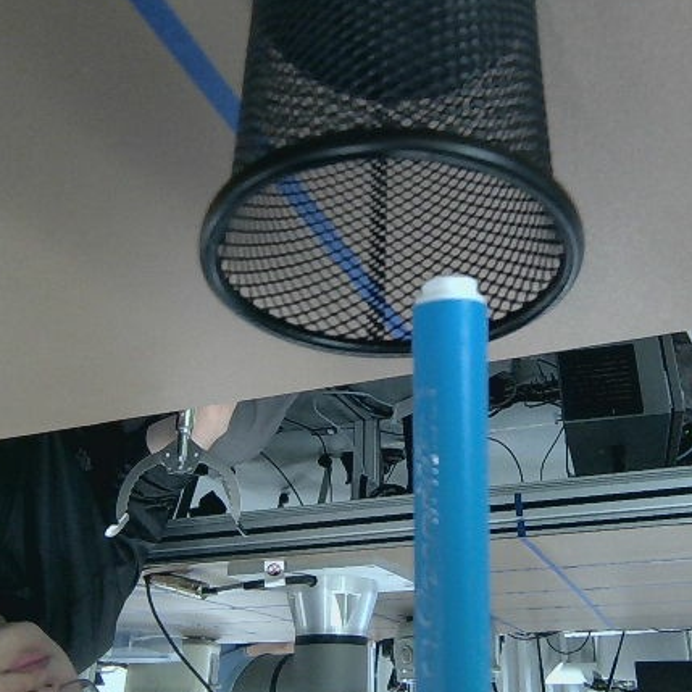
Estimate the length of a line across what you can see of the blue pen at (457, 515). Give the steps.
Real span ≈ 1.4 cm
Opposite edges: (413, 515), (488, 515)
Apparent span = 488 - 413 = 75 px
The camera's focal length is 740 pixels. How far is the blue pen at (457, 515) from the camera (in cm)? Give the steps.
Depth = focal length × real span / apparent span = 740 × 1.4 / 75 = 13.8 cm
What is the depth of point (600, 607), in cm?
169.6
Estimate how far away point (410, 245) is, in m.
0.225
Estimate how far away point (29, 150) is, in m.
0.282
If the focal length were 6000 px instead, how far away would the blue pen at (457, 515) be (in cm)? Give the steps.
Depth = focal length × real span / apparent span = 6000 × 1.4 / 75 = 112.0 cm
